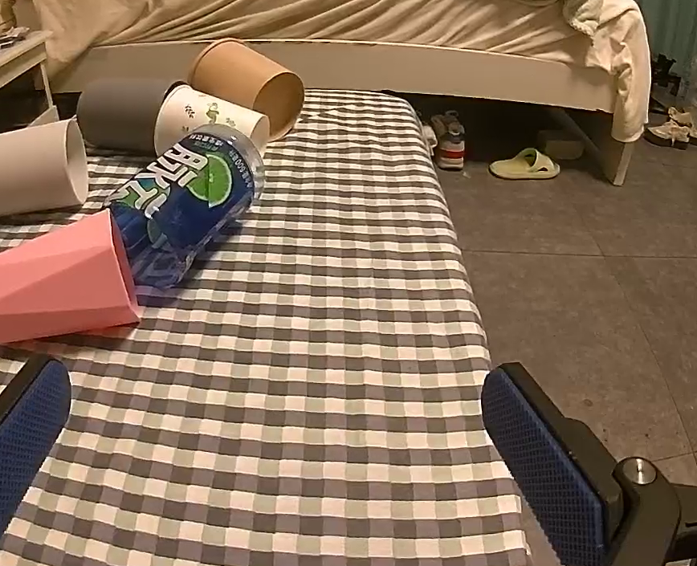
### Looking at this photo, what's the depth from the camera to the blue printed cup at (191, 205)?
Approximately 278 mm.

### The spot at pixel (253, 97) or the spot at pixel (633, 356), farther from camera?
The farther one is the spot at pixel (633, 356).

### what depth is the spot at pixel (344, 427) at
The spot at pixel (344, 427) sits about 236 mm away.

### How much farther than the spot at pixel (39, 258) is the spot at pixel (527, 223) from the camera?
The spot at pixel (527, 223) sits 1060 mm further back.

